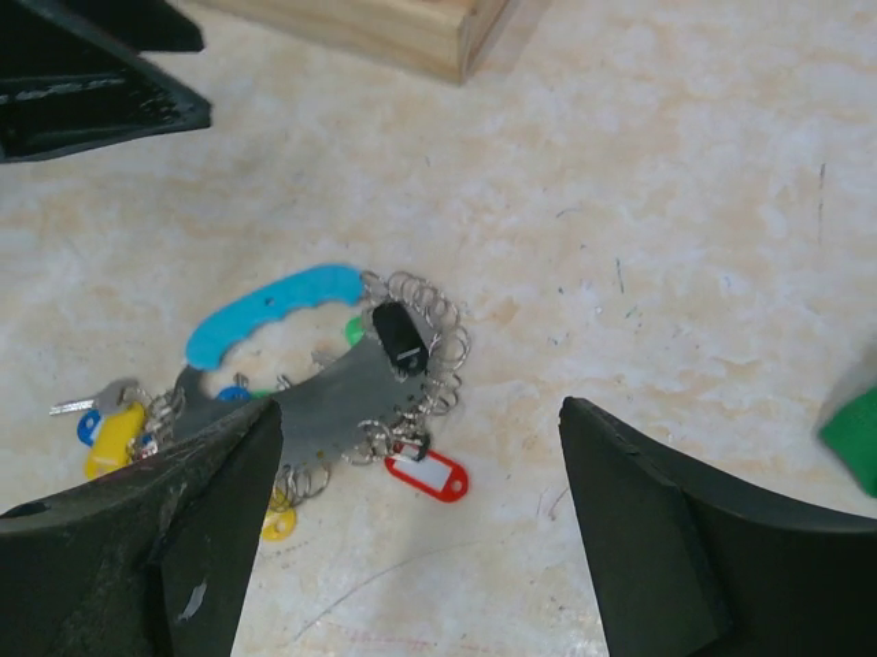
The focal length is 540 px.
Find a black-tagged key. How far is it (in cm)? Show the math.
Position in the image: (406, 349)
Edges: (383, 303), (417, 373)
Size in pixels = √((417 - 383)² + (373 - 303)²) = 78 px
Real size ≈ 4.7 cm
Depth = focal length · real size / size in pixels = 540 · 4.7 / 78 = 32.5 cm
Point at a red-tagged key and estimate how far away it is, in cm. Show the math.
Position in the image: (433, 475)
Edges: (418, 489), (438, 453)
Size in pixels = √((438 - 418)² + (489 - 453)²) = 41 px
Real size ≈ 2.2 cm
Depth = focal length · real size / size in pixels = 540 · 2.2 / 41 = 29.0 cm
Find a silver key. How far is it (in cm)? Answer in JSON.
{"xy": [111, 400], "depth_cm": 31.9}
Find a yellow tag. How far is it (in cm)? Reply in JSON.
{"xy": [107, 455], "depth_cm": 29.4}
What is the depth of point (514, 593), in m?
0.272
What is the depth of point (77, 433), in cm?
31.2
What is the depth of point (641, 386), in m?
0.308
